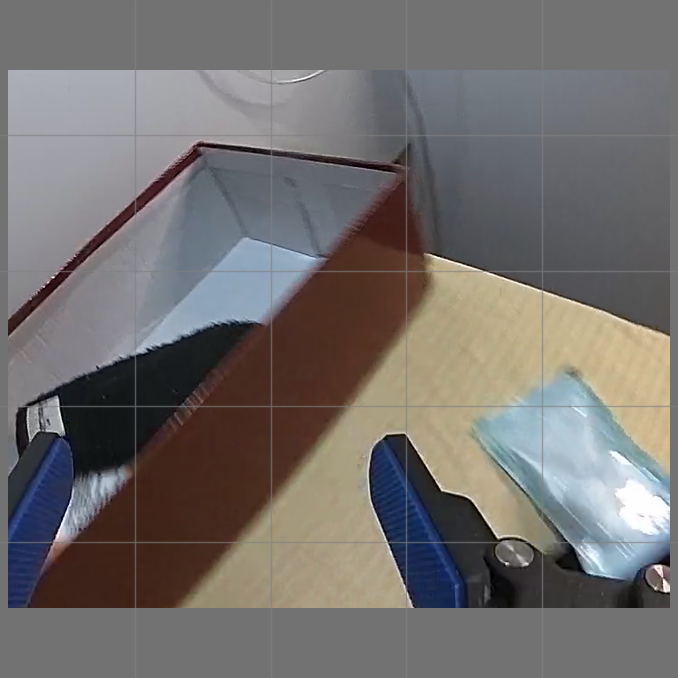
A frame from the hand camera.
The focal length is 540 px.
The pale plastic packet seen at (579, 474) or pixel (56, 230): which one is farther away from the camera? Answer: pixel (56, 230)
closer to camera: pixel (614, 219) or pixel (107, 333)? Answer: pixel (107, 333)
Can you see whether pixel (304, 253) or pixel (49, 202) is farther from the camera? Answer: pixel (304, 253)
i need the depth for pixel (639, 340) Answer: about 12.2 inches
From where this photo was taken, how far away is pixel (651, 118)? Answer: about 19.3 inches
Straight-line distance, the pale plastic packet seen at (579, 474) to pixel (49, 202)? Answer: about 15.3 inches
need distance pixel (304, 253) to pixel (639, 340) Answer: about 10.4 inches
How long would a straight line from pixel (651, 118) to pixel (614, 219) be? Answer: about 6.1 inches
